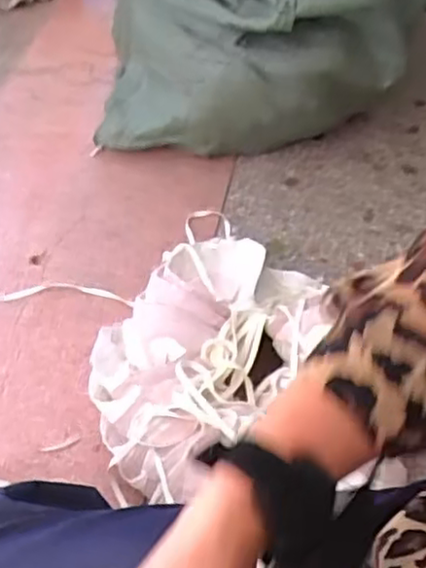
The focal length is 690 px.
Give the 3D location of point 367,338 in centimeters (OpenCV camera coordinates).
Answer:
(6.7, 2.5, 31.3)

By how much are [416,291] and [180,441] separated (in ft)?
1.754

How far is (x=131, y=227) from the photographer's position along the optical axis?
1223 millimetres

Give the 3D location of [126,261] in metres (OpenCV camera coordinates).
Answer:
(-0.154, -0.039, 1.212)

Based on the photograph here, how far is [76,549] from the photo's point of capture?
0.409 m

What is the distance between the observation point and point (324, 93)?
1204 mm

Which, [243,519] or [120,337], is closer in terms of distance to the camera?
[243,519]

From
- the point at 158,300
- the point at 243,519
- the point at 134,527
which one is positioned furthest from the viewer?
the point at 158,300

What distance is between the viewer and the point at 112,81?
54.56 inches

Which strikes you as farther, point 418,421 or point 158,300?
point 158,300

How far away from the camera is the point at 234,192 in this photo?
1.272 meters

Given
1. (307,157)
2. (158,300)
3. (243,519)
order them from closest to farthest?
1. (243,519)
2. (158,300)
3. (307,157)

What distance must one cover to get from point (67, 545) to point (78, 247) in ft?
2.789

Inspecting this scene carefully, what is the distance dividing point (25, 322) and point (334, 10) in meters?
0.656

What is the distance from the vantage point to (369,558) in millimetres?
369

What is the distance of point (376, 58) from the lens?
1132 millimetres

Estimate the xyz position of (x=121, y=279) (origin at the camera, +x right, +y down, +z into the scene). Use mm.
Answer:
(-165, -7, 1215)

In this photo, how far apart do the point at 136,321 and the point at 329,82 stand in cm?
53.1

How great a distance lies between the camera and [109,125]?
4.105ft

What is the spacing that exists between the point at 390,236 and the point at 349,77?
288 mm

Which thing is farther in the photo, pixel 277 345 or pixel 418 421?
pixel 277 345

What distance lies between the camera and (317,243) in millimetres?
1224

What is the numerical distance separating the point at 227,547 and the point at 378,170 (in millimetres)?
1225
